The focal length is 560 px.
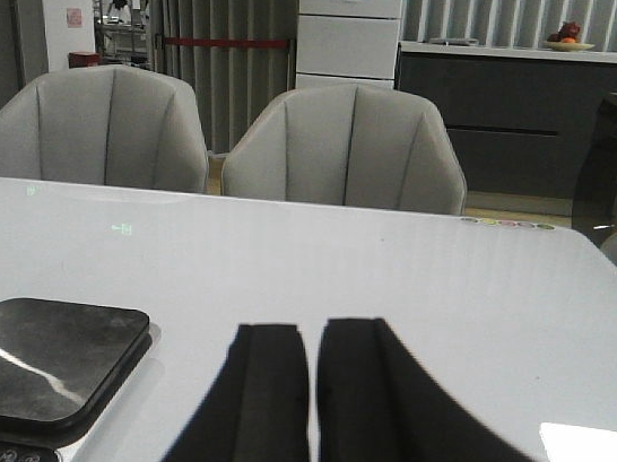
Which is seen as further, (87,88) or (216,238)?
(87,88)

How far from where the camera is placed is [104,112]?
1213mm

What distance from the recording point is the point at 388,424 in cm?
9.6

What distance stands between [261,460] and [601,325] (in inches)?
23.68

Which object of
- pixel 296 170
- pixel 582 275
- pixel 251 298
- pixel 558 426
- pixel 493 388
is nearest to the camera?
pixel 558 426

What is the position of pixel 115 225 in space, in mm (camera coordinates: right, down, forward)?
(-267, -8, 770)

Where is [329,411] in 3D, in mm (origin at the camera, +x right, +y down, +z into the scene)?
(4, 32, 100)

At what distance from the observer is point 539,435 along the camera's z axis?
0.43 meters

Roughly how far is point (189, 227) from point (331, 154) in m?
0.48

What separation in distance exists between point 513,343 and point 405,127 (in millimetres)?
660

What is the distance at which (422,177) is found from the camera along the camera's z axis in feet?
3.56

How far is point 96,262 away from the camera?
65.4cm

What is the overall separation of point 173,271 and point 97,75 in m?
0.75

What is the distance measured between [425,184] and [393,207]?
0.291ft

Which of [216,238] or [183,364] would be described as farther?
[216,238]

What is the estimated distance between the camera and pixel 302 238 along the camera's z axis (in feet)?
2.52

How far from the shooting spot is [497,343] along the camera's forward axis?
21.46 inches

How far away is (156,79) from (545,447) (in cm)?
105.5

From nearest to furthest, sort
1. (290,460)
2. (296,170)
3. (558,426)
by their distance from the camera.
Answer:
(290,460) < (558,426) < (296,170)

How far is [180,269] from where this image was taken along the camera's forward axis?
2.136 ft

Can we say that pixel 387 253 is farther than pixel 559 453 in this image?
Yes

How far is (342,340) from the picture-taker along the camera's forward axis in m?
0.12

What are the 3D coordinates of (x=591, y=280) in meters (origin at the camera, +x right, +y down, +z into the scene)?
(0.349, 0.061, 0.701)
